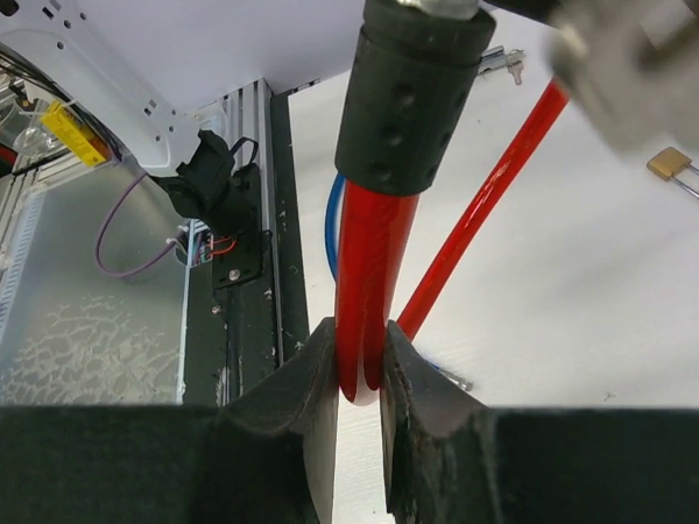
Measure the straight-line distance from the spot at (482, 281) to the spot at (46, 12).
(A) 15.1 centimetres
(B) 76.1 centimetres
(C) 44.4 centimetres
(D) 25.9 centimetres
C
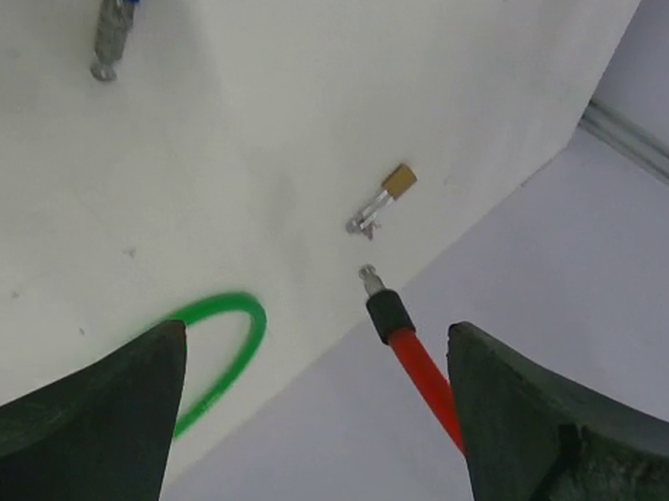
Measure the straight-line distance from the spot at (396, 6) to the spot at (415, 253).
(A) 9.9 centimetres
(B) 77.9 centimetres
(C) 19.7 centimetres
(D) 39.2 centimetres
D
